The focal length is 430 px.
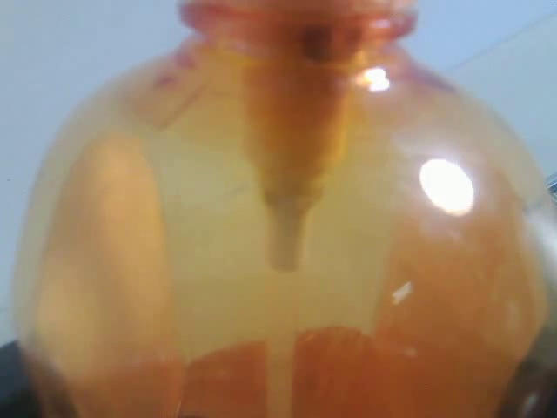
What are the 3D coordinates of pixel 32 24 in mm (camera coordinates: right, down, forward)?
(-178, -120, 315)

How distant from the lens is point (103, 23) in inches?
12.93

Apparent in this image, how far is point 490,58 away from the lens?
1.376 feet

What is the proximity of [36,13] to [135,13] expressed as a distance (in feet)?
0.22

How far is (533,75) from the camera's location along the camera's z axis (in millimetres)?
391

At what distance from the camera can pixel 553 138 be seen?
0.34 metres

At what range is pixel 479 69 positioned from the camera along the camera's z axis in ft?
1.37

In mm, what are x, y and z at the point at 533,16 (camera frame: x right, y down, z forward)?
(256, -173, 433)

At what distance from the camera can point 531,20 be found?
434 millimetres

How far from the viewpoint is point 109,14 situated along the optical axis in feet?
1.07

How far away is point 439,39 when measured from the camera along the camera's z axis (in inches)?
16.49

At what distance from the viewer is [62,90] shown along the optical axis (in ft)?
1.13

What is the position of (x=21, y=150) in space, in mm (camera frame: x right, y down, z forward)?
(-211, -33, 357)
